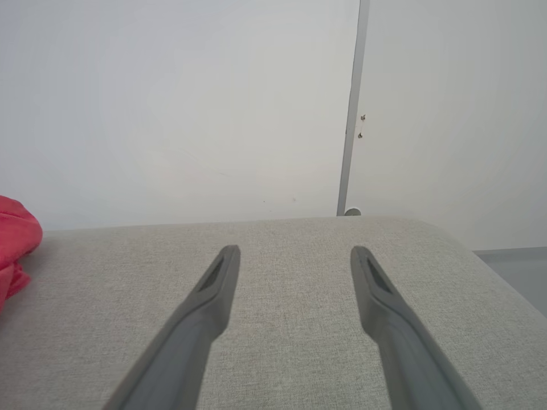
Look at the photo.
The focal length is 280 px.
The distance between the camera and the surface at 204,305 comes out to 79 millimetres.
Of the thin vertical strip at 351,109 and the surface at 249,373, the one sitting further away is the thin vertical strip at 351,109.
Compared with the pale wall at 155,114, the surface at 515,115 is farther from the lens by 94 millimetres.
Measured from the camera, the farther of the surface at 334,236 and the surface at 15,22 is the surface at 15,22.
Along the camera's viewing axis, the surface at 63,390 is 187 millimetres out.
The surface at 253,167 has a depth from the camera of 564 millimetres.
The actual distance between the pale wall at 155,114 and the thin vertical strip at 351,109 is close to 358 millimetres.
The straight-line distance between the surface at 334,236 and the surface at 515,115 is 580 millimetres.
